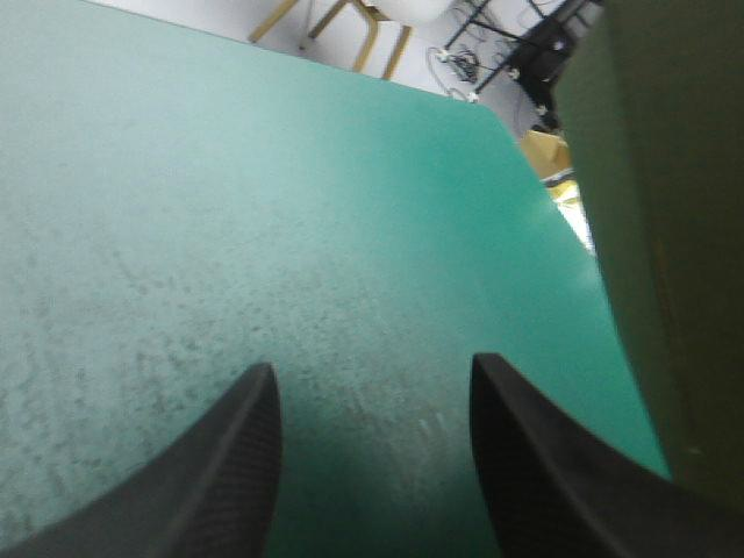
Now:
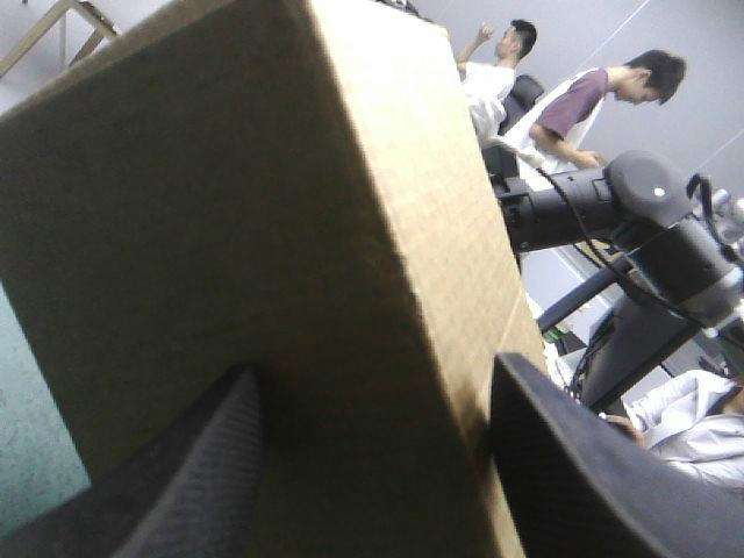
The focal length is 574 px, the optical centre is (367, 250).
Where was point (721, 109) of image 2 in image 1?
out of view
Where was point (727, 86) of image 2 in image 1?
out of view
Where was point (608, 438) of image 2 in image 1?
on the gripper
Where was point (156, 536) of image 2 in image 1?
on the gripper
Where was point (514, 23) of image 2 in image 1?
out of view
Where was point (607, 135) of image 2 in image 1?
out of view
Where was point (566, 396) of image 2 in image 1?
on the gripper
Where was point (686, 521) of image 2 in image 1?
on the gripper
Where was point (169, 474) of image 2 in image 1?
on the gripper
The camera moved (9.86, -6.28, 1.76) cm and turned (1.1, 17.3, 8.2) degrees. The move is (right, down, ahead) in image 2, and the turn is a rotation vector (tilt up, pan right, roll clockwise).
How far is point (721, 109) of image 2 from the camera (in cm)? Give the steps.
Match in image 1: out of view, so can't triangulate
Estimated depth ~ 270.7 cm
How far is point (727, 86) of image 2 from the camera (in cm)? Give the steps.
Match in image 1: out of view, so can't triangulate
Estimated depth ~ 269.6 cm
